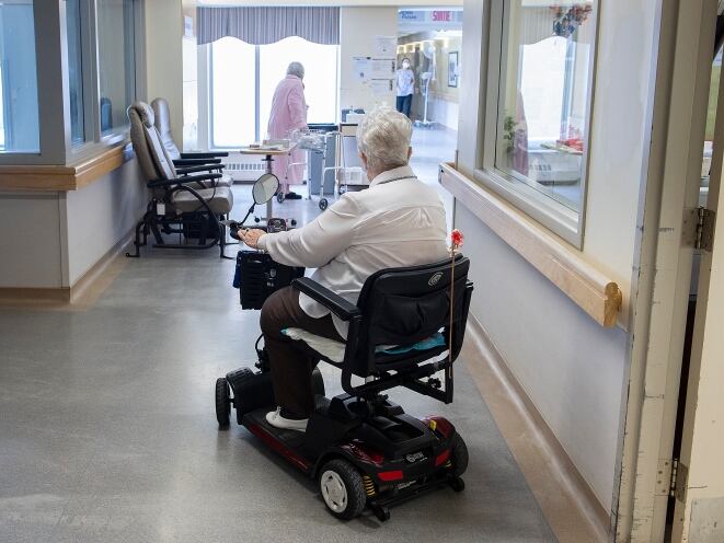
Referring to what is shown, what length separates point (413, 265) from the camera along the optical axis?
282cm

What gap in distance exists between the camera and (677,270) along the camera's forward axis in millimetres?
2367

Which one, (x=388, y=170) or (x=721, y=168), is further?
(x=388, y=170)

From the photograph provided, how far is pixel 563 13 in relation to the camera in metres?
3.66

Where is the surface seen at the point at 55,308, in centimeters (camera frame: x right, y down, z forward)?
(-175, 21, 498)

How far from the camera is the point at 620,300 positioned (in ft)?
8.11

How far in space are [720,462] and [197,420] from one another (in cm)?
195

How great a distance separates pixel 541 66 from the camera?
4.00 metres

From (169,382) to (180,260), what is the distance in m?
2.58

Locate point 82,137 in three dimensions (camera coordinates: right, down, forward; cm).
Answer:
(-180, -87, 565)

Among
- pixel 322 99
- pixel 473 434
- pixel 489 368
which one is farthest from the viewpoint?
pixel 322 99

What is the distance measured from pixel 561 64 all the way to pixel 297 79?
5.78 metres

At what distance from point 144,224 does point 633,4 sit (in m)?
4.93

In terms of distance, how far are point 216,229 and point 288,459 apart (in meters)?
3.92

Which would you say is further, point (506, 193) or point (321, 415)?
point (506, 193)

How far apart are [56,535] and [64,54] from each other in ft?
10.2

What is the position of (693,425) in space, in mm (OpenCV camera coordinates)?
(906, 420, 2435)

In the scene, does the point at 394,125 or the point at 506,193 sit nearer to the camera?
the point at 394,125

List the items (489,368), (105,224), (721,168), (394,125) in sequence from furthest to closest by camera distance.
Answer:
(105,224), (489,368), (394,125), (721,168)

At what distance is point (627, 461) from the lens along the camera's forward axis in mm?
2493

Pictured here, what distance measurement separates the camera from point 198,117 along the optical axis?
1043 cm

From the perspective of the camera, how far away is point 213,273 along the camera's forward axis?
19.7 ft

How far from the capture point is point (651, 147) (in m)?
2.31
